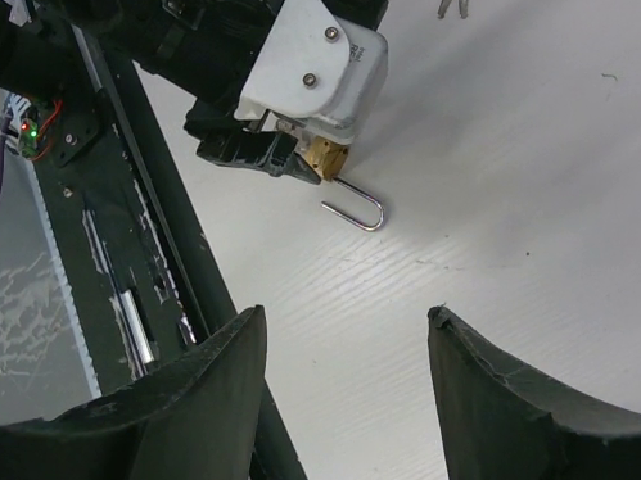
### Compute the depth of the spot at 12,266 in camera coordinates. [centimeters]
Maybe 54.1 cm.

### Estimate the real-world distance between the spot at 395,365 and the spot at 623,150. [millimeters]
Roughly 193 mm in a straight line.

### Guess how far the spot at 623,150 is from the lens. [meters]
I'd estimate 0.285 m.

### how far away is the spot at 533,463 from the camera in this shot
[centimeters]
Roughly 6.1 cm.

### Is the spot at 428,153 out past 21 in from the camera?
No

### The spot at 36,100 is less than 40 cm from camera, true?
No

